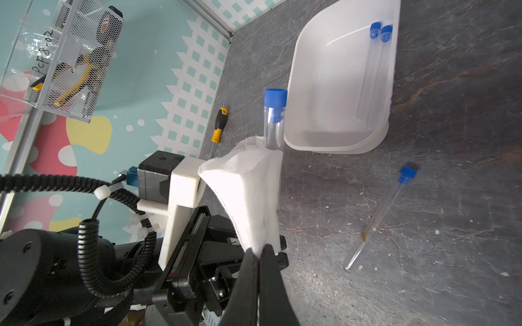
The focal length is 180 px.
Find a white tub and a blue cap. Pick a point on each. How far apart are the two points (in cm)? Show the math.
White tub: at (323, 128), depth ≈ 34.8 cm
Blue cap: at (276, 95), depth ≈ 11.9 cm
Gap in the image plane ≈ 11.6 cm
Depth gap = 34.8 − 11.9 = 22.9 cm
Distance = √(gap in the image plane² + depth gap²) = √(11.6² + 22.9²) = 25.7 cm
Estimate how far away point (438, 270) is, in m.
0.209
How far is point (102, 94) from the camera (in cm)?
53.9
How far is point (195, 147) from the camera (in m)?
0.752
